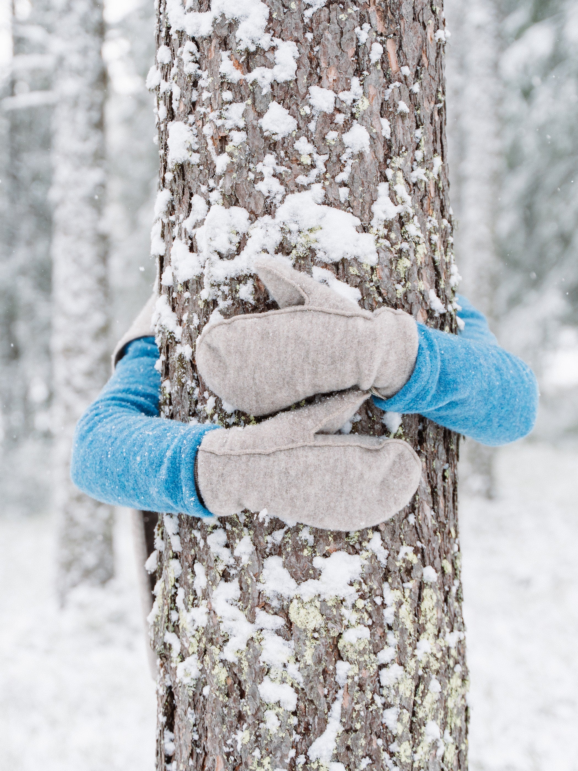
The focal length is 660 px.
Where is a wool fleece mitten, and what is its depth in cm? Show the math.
Pixel: (307, 468)
Endpoints: (196, 465), (420, 472)
Apparent size = √((420 − 196)² + (472 − 465)²) = 224 px
Actual size ≈ 23.5 cm
Depth = focal length × actual size ÷ apparent size = 660 × 23.5 ÷ 224 = 69.2 cm
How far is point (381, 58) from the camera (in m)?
0.777
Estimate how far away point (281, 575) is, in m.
0.763
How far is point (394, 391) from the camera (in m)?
0.717
